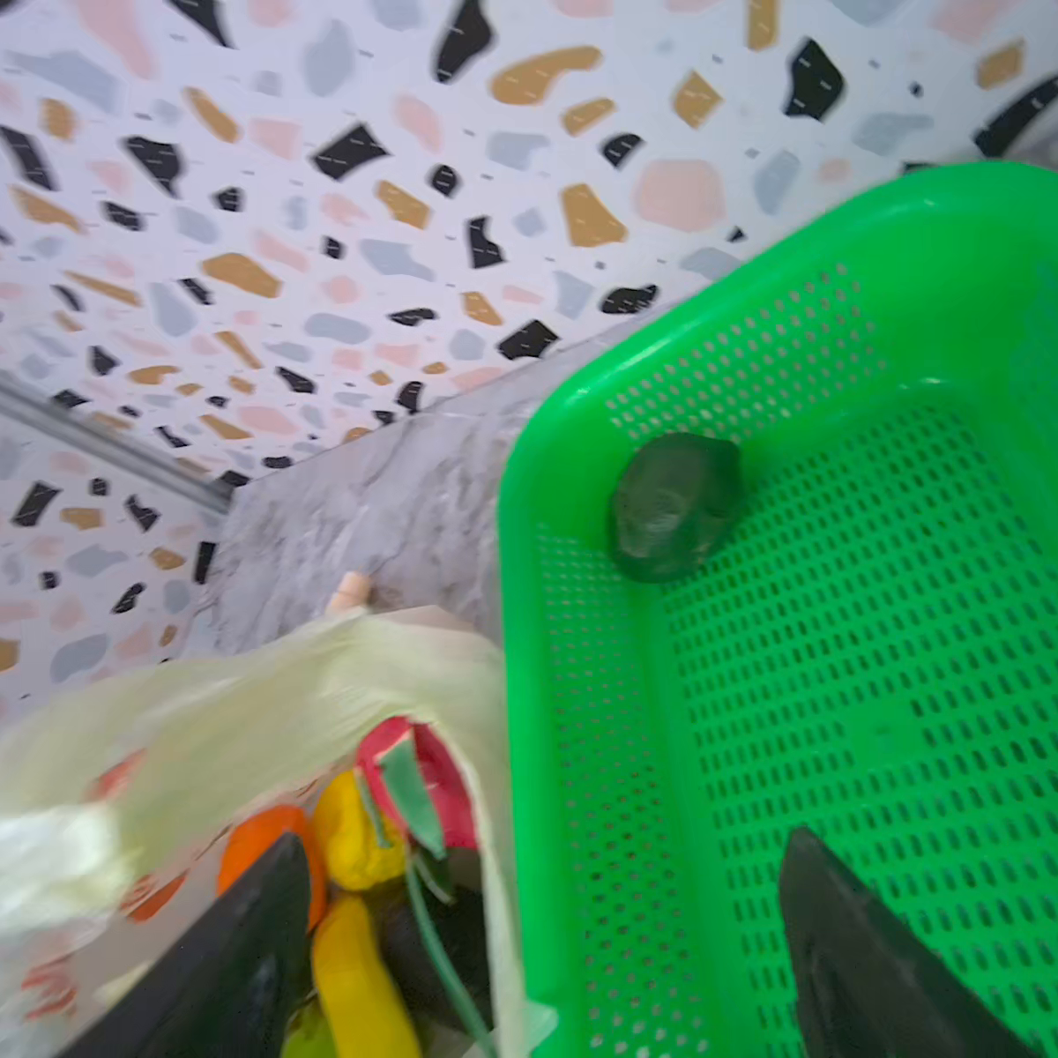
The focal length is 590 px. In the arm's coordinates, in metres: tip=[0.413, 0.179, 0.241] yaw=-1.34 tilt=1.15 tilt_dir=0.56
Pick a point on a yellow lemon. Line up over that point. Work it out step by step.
Yellow lemon: pixel (354, 838)
Where the gripper would land: (852, 906)
Offset right in the picture ~ -0.246 m
Offset up in the picture ~ 0.037 m
Picture right, in the arm's axes = (cos(yaw), sin(yaw)) = (cos(-1.34), sin(-1.34)) = (0.229, -0.973)
Picture up, in the arm's axes = (-sin(yaw), cos(yaw)) = (0.973, 0.229)
Move = offset right * picture right + offset up * picture up = -0.246 * (0.229, -0.973) + 0.037 * (0.973, 0.229) = (-0.020, 0.248) m
Goal = tip + move = (0.413, 0.179) + (-0.020, 0.248) = (0.393, 0.427) m
Length of the move = sqrt((-0.020)**2 + 0.248**2) = 0.249 m
Lined up before the move (within 0.02 m)? 0.249 >= 0.02, so no
